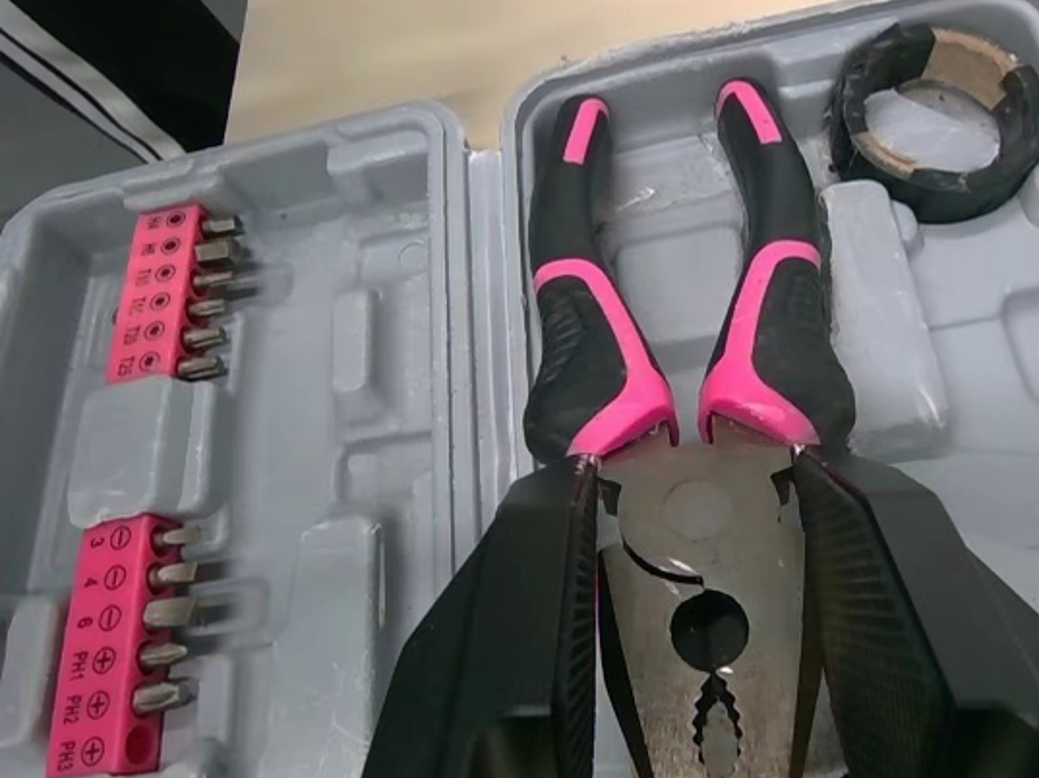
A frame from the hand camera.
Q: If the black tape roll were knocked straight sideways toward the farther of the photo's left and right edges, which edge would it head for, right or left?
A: Left
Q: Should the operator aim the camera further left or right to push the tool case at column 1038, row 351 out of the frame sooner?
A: Left
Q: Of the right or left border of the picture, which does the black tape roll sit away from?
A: Left
